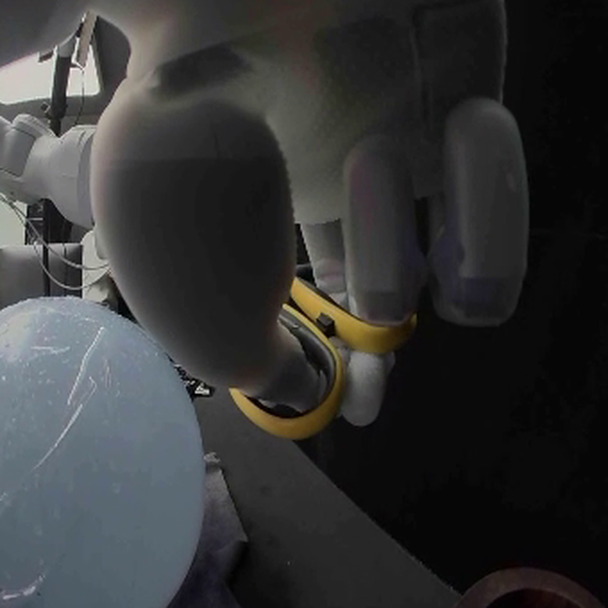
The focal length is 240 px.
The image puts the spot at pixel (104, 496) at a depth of six centimetres.
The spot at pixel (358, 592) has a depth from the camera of thirteen centimetres.
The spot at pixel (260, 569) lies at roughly fifteen centimetres from the camera.
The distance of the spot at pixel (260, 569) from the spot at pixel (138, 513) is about fourteen centimetres.
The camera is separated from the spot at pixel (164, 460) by nine centimetres.
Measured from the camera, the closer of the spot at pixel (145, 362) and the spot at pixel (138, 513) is the spot at pixel (138, 513).
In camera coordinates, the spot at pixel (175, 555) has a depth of eight centimetres.
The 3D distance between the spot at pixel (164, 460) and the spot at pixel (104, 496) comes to three centimetres.
